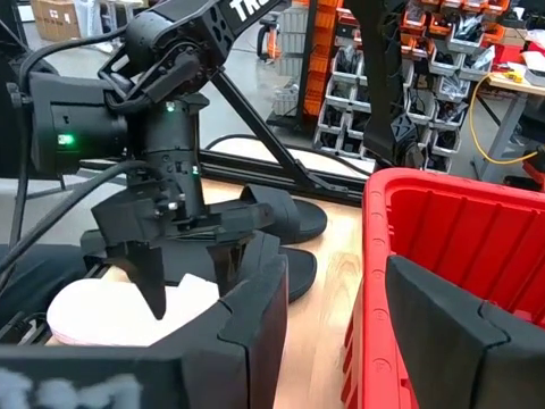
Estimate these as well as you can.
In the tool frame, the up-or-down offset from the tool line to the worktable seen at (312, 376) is 24.8 cm down.
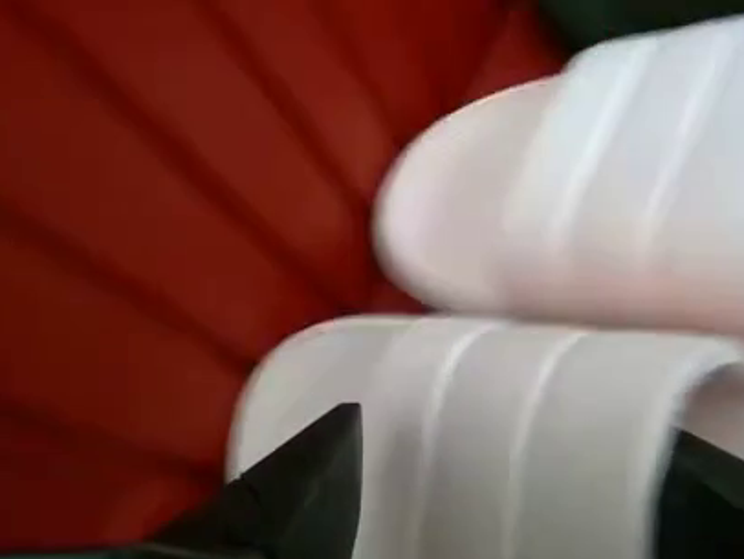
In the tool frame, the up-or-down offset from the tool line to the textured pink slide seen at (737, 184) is 3.9 cm up.
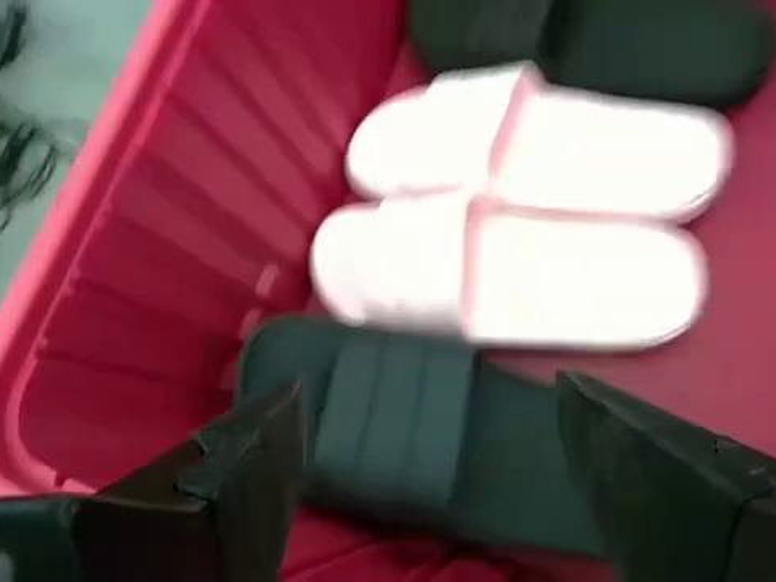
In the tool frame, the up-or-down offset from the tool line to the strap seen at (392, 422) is 8.7 cm down.
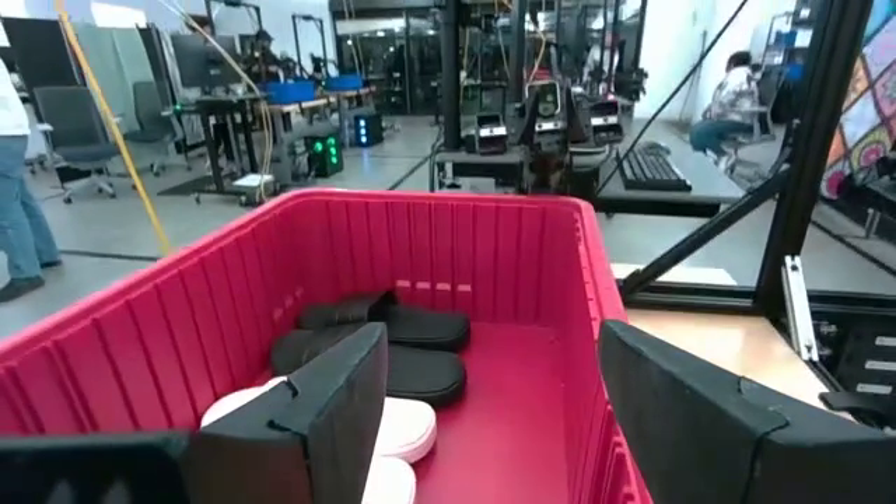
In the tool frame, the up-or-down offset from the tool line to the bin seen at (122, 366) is 17.0 cm down.
